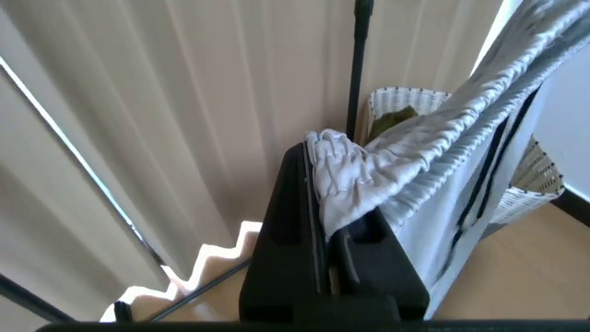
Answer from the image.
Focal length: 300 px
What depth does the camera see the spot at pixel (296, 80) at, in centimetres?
Around 85.9 centimetres.

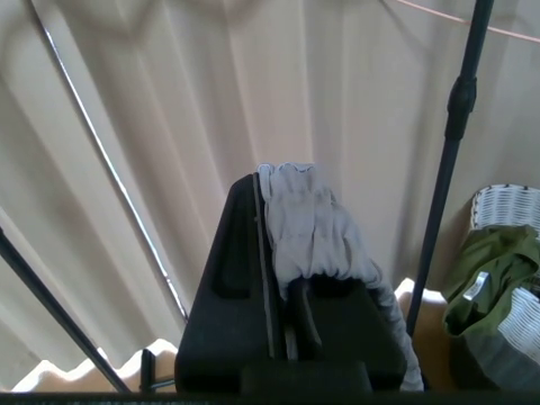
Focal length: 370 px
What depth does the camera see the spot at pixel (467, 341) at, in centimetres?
Around 92.6 centimetres.

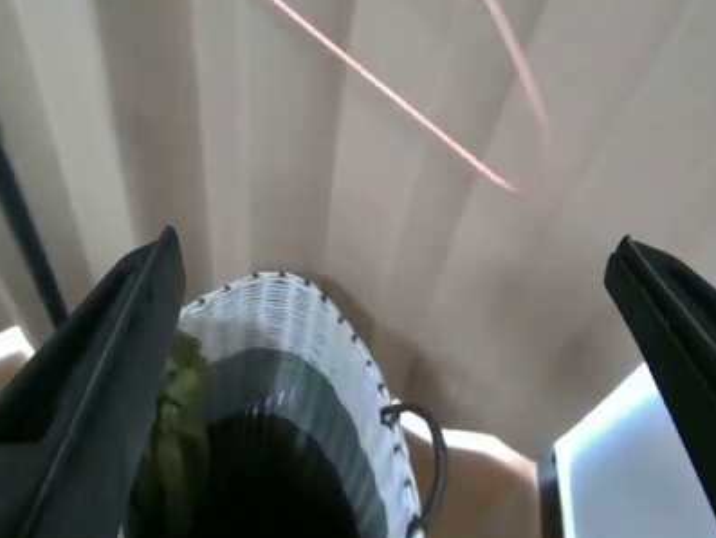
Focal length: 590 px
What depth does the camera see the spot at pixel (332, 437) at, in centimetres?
Around 92.3 centimetres.

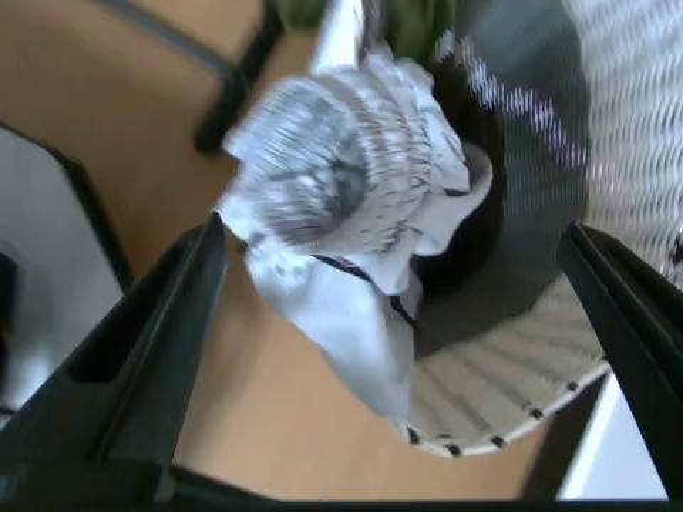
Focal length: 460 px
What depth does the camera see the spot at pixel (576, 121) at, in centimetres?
Around 53.1 centimetres.

